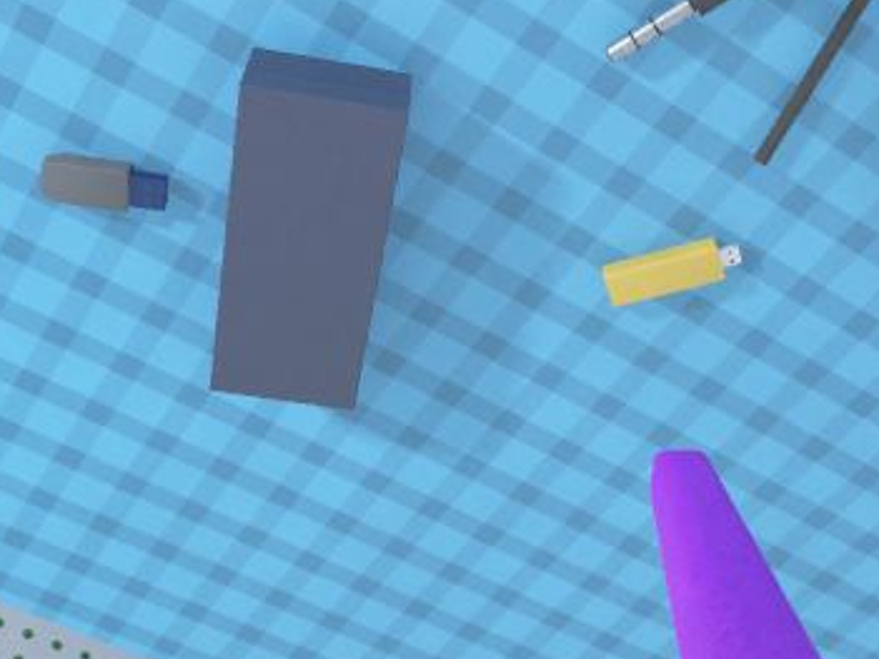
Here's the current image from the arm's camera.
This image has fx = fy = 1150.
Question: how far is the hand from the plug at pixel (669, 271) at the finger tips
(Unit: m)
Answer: 0.286 m

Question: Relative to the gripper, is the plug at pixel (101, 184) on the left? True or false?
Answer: True

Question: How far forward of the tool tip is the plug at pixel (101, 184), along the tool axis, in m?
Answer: 0.239 m

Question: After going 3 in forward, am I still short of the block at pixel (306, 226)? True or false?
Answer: True

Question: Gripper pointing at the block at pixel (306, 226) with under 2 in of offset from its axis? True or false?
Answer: False

